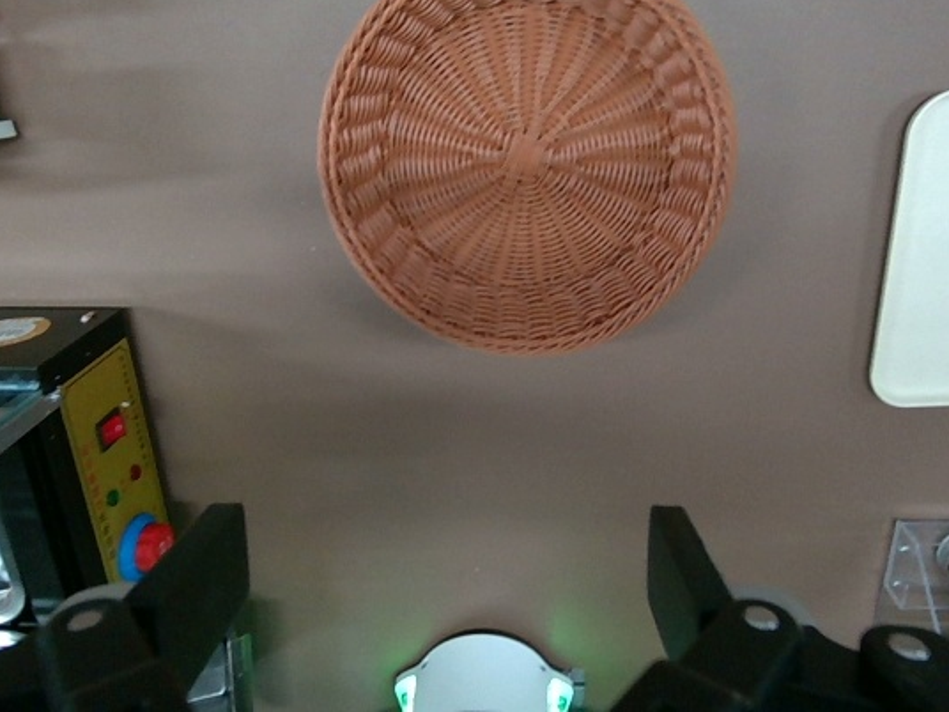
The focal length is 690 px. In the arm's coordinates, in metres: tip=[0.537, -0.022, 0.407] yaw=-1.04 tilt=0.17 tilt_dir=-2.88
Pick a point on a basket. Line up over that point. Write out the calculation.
Basket: pixel (530, 142)
Spot straight below the gripper: (508, 198)
Error right in the image ≈ 0.017 m
Error up in the image ≈ 0.043 m
Image right, in the arm's axes = (cos(yaw), sin(yaw)) = (cos(-1.04), sin(-1.04)) = (0.506, -0.862)
Image up, in the arm's axes = (-sin(yaw), cos(yaw)) = (0.862, 0.506)
Move = error right * image right + error up * image up = 0.017 * (0.506, -0.862) + 0.043 * (0.862, 0.506) = (0.046, 0.007) m
New position = tip + move = (0.537, -0.022) + (0.046, 0.007) = (0.583, -0.015) m
Length of the move = sqrt(0.046^2 + 0.007^2) = 0.047 m
Lined up to begin with (within 0.02 m)? 0.047 >= 0.02, so no
